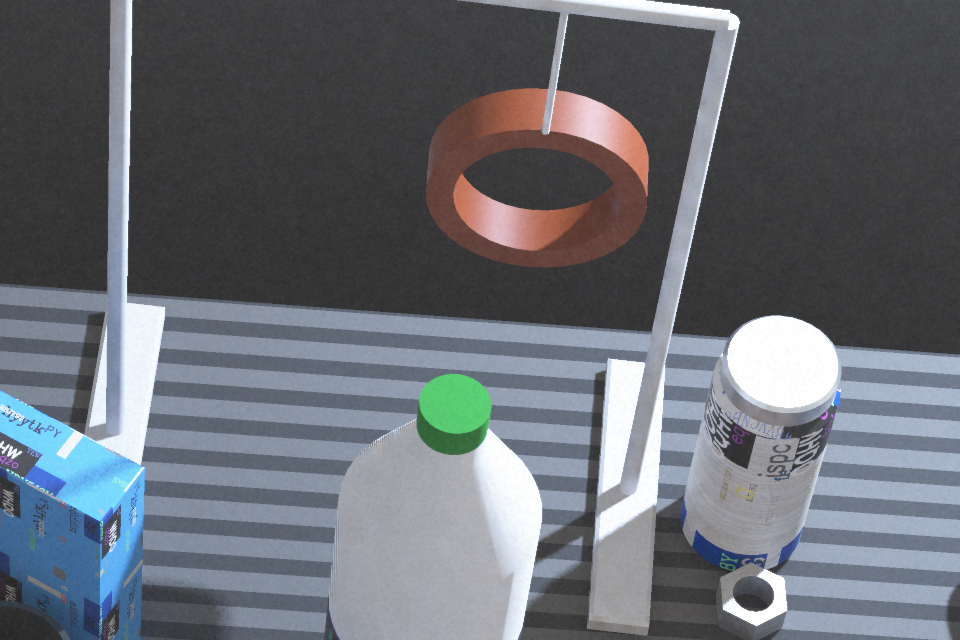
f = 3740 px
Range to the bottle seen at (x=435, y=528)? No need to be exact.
About 157 centimeters from the camera.
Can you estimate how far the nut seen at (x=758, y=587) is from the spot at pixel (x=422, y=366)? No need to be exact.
Somewhere around 21 centimeters.
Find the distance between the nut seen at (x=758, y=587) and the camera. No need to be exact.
It's 187 centimeters away.
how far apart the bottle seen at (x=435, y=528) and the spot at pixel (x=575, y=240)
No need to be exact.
About 22 centimeters.
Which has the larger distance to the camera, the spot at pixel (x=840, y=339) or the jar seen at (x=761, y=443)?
I think the spot at pixel (x=840, y=339).
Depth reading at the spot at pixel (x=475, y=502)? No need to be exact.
157 centimeters, roughly.
